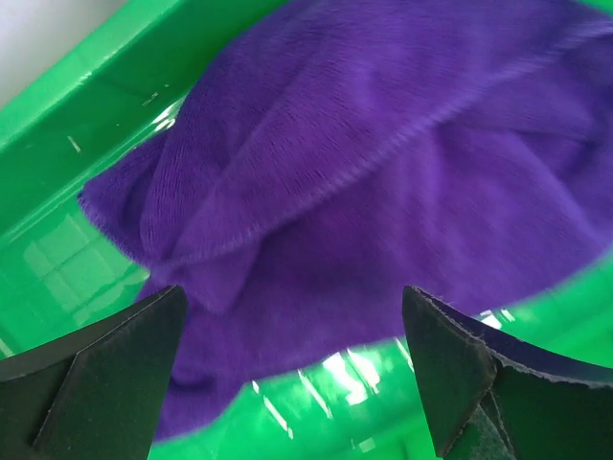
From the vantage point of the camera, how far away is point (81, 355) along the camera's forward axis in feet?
0.267

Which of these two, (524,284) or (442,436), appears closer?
(442,436)

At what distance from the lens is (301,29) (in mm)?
143

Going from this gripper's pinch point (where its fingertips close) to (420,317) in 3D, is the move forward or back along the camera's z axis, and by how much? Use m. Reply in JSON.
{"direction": "back", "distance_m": 0.025}

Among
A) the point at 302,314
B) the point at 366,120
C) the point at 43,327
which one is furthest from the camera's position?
the point at 43,327

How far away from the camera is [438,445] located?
107 millimetres

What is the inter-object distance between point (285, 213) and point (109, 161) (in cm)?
11.1

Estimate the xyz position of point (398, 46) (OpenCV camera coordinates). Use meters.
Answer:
(0.032, -0.070, 0.139)

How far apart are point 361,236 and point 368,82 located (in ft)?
0.201

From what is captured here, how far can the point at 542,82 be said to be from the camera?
0.507 ft

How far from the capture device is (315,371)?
207 millimetres

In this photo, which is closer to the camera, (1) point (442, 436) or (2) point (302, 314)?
(1) point (442, 436)

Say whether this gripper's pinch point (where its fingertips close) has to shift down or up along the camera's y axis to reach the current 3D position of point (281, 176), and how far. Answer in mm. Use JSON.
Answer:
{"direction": "up", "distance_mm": 45}

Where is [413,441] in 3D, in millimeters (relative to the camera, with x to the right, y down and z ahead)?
(54, 112, 199)

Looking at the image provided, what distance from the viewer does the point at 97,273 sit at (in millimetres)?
204

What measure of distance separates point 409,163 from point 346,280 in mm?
58

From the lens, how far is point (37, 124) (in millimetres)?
126

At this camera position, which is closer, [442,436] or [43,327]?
[442,436]

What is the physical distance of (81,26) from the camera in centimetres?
18.0

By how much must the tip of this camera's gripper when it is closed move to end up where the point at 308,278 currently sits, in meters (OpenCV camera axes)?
(0.006, -0.004, 0.024)

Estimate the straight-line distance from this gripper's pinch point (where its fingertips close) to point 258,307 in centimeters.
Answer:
3.6

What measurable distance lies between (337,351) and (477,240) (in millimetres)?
86

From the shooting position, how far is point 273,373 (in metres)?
0.187

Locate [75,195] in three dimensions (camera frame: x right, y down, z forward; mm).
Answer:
(-126, -20, 196)

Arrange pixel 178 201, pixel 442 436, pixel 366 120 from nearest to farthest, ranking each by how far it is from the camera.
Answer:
pixel 442 436, pixel 366 120, pixel 178 201

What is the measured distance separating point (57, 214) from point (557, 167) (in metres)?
0.250

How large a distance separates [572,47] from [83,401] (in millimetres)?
198
